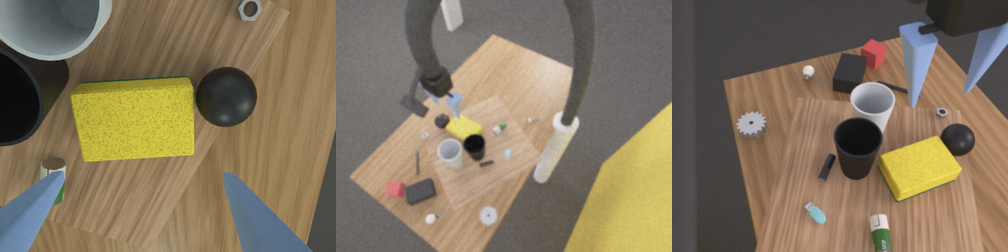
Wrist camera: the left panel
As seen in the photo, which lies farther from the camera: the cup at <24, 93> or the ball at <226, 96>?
cup
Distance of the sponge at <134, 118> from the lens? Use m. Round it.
0.24
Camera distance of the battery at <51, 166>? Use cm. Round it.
27
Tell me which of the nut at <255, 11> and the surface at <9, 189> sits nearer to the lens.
nut at <255, 11>
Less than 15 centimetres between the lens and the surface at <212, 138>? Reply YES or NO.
NO.
